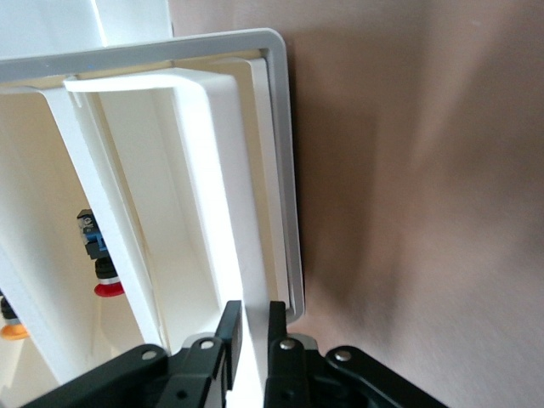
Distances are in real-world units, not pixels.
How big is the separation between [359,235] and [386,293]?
0.139 feet

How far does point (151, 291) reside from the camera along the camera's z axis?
285 mm

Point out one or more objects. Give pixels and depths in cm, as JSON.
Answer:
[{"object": "drawer", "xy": [213, 205], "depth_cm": 15.0}]

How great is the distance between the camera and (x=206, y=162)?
14.5 centimetres

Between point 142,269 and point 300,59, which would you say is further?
point 142,269

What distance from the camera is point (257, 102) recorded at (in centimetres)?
25.9

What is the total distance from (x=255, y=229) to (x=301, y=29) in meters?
0.16

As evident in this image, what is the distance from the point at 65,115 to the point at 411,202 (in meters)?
0.21

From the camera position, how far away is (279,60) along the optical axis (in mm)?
245

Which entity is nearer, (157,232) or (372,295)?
(372,295)

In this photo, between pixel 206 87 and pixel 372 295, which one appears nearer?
pixel 206 87

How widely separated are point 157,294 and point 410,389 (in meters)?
0.34

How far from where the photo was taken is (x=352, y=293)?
0.853 ft

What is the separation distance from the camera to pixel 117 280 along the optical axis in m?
0.29

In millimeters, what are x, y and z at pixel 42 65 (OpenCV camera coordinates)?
(-128, -79, 180)

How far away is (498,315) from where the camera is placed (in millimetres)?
145

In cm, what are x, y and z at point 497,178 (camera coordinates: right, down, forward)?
(8.9, -1.2, 13.0)

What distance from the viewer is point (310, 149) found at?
26.3 cm
